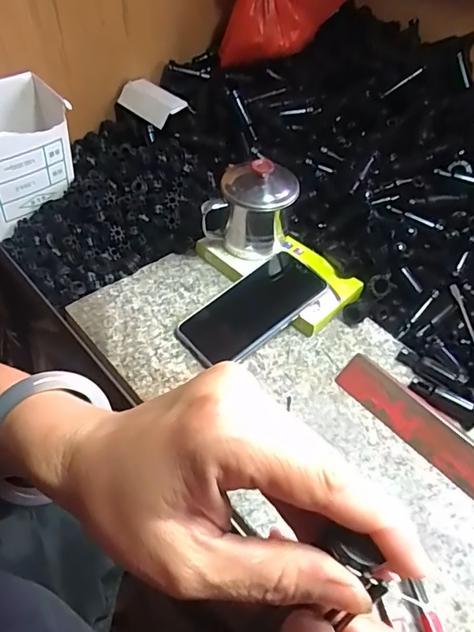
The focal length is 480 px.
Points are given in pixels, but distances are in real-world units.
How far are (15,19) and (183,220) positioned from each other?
0.272m

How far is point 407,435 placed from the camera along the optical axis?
447mm

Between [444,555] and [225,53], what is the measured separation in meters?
0.641

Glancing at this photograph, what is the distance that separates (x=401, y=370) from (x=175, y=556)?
40.8 cm

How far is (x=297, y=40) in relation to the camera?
67.2 cm

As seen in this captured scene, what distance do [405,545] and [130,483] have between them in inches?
3.35

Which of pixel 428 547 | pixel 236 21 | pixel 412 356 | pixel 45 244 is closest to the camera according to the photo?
pixel 428 547

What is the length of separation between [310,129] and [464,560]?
52.6 cm

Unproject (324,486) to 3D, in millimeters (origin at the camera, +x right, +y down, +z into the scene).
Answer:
(25, 50, 142)

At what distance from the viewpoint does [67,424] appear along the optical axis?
194mm

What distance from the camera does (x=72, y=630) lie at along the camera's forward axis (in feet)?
1.141

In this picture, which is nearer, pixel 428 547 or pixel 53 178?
pixel 428 547

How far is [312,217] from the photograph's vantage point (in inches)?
24.05

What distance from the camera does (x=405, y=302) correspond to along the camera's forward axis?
563mm

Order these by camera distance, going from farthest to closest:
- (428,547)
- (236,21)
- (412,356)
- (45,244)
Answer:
1. (236,21)
2. (45,244)
3. (412,356)
4. (428,547)

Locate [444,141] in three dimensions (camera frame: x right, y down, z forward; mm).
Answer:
(253, -213, 619)

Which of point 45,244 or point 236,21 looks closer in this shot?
point 45,244

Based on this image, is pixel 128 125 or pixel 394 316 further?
pixel 128 125

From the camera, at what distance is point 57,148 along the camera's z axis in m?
0.554

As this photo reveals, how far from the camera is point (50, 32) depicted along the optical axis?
53.6 cm

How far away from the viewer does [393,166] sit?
601mm

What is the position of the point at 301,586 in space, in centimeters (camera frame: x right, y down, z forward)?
(1.9, 8.2, 14.5)

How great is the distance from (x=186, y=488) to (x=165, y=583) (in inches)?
1.21
